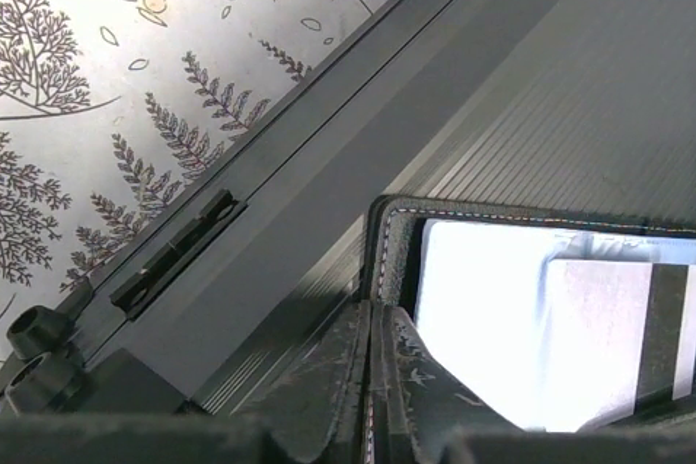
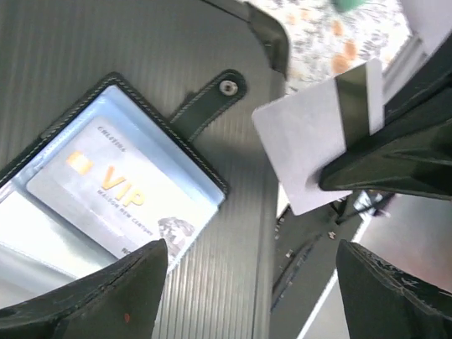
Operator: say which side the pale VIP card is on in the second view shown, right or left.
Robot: Left.
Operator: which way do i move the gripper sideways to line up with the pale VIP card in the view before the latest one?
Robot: Right.
